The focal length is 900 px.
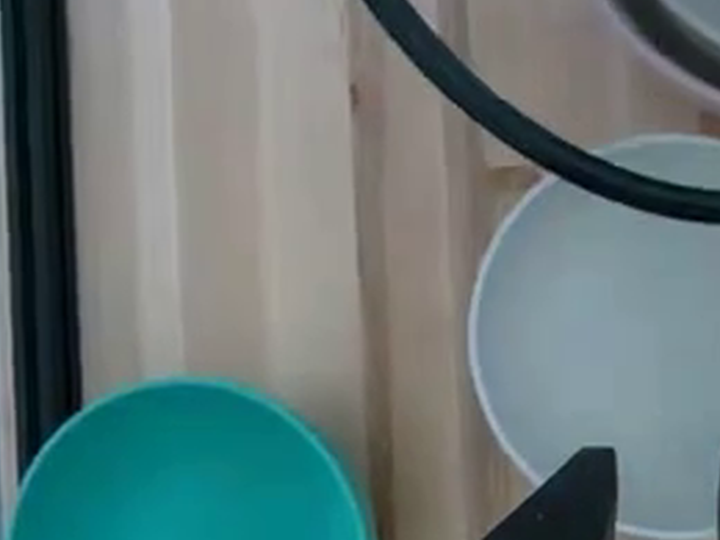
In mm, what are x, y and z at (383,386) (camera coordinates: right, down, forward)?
(12, 54, 424)

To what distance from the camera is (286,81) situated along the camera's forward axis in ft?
1.50

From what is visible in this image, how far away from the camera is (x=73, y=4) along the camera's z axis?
0.50 meters

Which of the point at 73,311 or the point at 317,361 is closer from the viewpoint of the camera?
the point at 317,361

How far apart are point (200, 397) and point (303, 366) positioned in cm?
6.1

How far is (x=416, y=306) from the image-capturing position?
423mm

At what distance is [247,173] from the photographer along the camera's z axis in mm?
459

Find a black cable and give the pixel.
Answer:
(657, 192)

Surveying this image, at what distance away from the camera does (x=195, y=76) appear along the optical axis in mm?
474

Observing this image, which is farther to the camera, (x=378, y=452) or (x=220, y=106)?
(x=220, y=106)

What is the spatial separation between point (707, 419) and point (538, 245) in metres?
0.11

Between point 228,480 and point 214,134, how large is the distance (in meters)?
0.17

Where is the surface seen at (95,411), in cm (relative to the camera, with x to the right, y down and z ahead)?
(-10.3, 5.8, 39.2)

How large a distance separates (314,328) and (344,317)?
16 mm

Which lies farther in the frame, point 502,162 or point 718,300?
point 502,162

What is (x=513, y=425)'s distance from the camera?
13.84 inches

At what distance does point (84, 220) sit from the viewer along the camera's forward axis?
48.4 centimetres

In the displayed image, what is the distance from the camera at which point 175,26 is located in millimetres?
480
